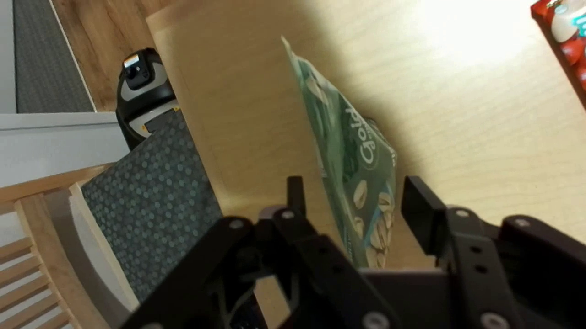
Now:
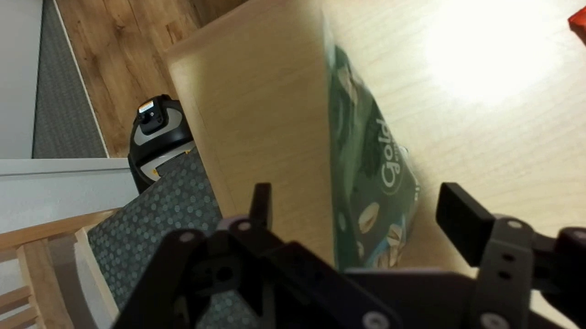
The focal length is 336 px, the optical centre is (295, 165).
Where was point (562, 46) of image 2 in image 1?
[522, 33]
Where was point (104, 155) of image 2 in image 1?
[91, 108]
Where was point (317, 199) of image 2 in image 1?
[295, 169]
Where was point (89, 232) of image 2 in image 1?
[82, 187]
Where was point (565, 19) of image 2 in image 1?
[528, 7]
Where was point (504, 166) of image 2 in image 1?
[461, 143]
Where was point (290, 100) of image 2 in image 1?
[271, 75]
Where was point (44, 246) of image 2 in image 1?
[40, 200]
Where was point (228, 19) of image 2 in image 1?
out of view
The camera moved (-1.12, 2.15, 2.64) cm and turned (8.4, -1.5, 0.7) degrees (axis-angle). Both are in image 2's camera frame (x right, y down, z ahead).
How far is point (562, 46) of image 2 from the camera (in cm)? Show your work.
Same point in image 1: (522, 33)
Lens distortion: small
Without the rotation = (522, 33) rotated by (-8.4, 1.5, -0.7) degrees = (523, 83)
Shift in x = 523 − 562 = -39 px
Pixels from centre = 523 − 295 = 228 px
Depth = (focal length × move right − pixels from centre × move ahead) ÷ shift = (336 × (-1.12) − 228 × 2.64) ÷ (-39) = (-376.32 − 601.92) ÷ (-39) = -978.24 ÷ (-39) = 25.1 cm
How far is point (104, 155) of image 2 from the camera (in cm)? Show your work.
Same point in image 1: (91, 108)
Lens distortion: small
Without the rotation = (91, 108) rotated by (-8.4, 1.5, -0.7) degrees = (105, 161)
Shift in y = 161 − 155 = 6 px, too small to triangulate
Depth by eye ≈ 131.6 cm
